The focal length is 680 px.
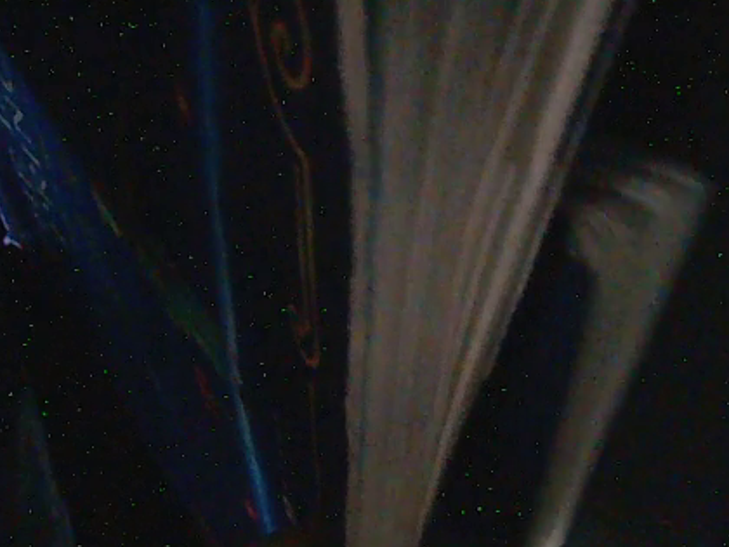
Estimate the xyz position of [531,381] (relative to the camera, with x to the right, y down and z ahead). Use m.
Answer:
(0.028, 0.018, 0.114)

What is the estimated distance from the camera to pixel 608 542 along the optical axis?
0.116 meters

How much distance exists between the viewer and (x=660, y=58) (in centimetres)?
8.5

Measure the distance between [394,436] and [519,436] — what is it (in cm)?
4.5

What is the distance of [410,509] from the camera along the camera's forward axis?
83 millimetres

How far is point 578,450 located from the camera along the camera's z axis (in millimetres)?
115

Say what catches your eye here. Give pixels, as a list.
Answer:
- book (441, 252)

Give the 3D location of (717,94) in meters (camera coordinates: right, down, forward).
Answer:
(0.041, -0.021, 0.081)

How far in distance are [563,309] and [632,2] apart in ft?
0.146

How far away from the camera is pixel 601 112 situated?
0.307 feet

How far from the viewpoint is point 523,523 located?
12.5 centimetres

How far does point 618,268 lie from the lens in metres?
0.100

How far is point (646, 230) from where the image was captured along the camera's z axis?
95mm
